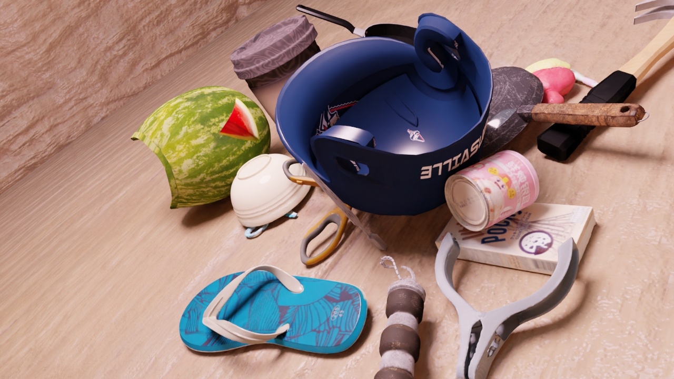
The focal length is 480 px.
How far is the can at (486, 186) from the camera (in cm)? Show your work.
Edge pixels: (449, 210), (534, 168)
Real size ~ 10.1 cm
Size in pixels = sqrt((534 - 449)**2 + (210 - 168)**2) = 95 px
Depth = focal length * real size / size in pixels = 480 * 10.1 / 95 = 51.0 cm
